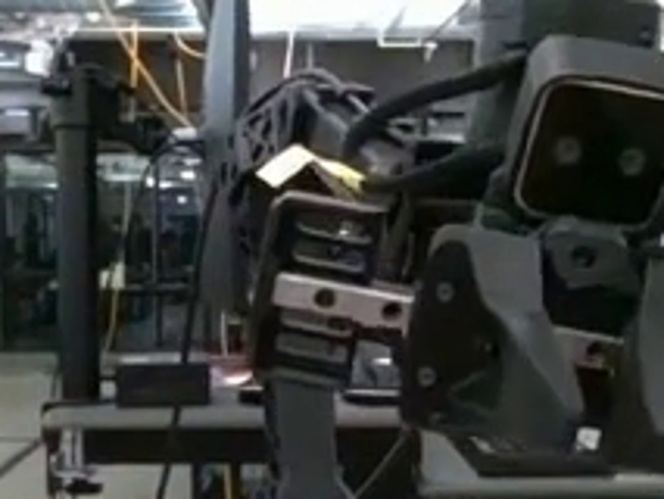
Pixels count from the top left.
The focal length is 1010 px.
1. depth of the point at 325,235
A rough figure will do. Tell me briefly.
12 in.
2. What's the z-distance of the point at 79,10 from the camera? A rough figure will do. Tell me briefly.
The depth is 207 in.
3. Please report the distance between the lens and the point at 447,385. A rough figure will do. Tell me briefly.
11 in from the camera.
